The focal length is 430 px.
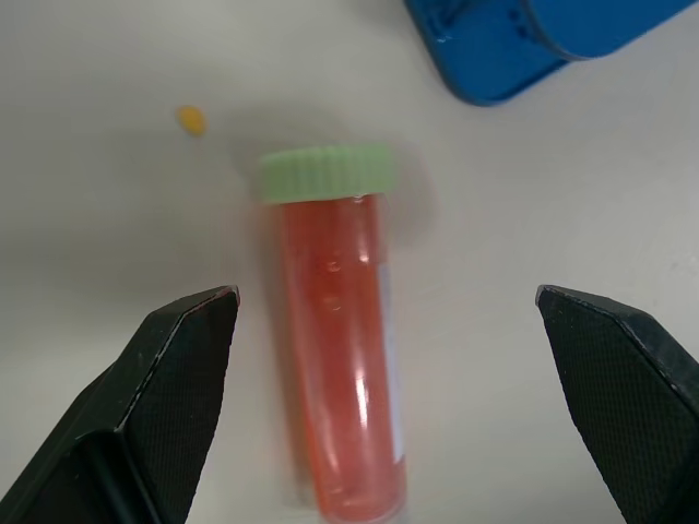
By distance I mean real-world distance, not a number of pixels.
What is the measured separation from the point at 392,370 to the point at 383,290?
25mm

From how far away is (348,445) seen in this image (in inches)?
4.65

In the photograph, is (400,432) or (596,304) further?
(400,432)

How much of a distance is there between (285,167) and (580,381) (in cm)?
7.9

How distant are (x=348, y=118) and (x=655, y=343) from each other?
0.312 ft

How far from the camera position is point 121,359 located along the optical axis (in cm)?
6.6

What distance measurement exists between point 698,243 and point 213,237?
0.569ft

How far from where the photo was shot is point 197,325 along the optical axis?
0.078 meters

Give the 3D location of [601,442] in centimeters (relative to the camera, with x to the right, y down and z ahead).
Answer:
(4.5, 3.2, 7.6)

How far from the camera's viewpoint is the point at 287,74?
122mm

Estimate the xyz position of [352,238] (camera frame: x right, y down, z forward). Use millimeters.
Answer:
(1, -6, 110)

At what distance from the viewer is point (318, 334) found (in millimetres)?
115

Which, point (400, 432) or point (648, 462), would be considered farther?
point (400, 432)

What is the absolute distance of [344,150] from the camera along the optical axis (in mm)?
103

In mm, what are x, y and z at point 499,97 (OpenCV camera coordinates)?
(47, -52, 133)

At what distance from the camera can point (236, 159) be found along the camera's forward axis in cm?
12.1

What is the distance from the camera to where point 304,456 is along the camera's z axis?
0.445 feet

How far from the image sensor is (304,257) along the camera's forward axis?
112mm

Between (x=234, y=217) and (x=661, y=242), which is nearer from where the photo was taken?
(x=234, y=217)

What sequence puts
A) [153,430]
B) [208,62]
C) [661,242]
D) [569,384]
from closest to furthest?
[153,430], [569,384], [208,62], [661,242]

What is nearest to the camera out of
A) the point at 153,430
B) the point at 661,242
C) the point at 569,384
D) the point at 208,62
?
the point at 153,430

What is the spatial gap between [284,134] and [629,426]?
0.105 meters

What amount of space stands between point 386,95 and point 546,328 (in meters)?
0.080
